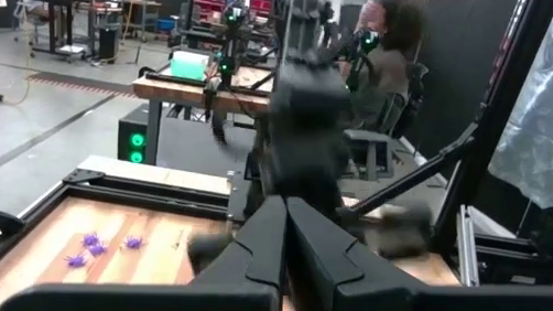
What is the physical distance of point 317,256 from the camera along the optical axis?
0.069m

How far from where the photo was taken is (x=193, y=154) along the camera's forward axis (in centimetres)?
160.5

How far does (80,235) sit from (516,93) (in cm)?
74.3

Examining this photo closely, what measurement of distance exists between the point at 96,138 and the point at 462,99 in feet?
10.331

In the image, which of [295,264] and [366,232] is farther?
[366,232]

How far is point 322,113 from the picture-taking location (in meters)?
0.303

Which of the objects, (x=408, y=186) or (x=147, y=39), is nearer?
(x=408, y=186)

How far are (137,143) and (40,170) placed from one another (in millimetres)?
849

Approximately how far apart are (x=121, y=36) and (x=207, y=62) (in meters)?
4.018

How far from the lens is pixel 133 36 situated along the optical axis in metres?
5.330

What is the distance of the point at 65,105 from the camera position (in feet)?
11.635

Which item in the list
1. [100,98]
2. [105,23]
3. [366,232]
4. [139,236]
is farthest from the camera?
[105,23]

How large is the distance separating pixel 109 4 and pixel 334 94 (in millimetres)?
5686

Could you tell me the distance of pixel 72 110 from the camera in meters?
3.419

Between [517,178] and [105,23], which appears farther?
[105,23]

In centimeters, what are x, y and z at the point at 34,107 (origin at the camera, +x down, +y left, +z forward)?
(-47.0, 237.0, 333.3)

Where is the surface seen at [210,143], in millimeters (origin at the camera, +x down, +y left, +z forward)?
(-52, 295, 1588)

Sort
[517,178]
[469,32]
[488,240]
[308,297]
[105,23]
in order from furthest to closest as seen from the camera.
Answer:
[105,23], [469,32], [517,178], [488,240], [308,297]

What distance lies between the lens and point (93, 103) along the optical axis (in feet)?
12.273

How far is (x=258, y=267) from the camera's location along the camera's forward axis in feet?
0.207

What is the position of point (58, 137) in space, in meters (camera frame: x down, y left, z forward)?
(-0.151, 1.810, 2.848)

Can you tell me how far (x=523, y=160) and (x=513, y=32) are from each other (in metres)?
2.119

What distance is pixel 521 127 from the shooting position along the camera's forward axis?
238.7 centimetres
